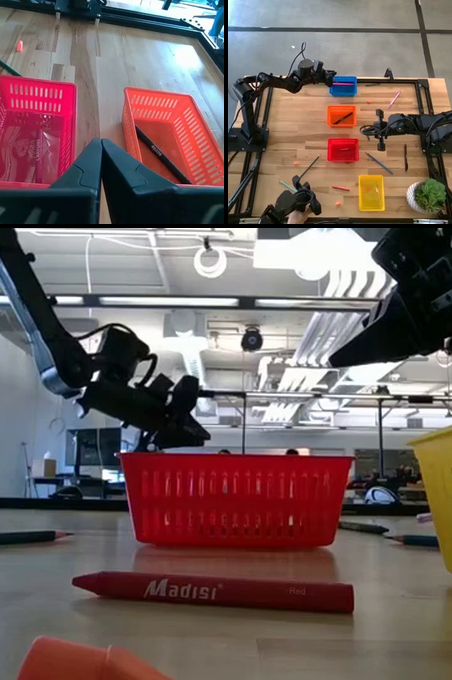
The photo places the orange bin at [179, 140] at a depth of 0.337 m.
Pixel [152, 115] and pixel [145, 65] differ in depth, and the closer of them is pixel [152, 115].
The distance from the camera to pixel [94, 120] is 0.324 m.
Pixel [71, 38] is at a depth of 0.473 m.
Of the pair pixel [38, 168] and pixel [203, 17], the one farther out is pixel [203, 17].
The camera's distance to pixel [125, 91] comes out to 0.302 m.
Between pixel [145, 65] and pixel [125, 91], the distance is 0.195 m.
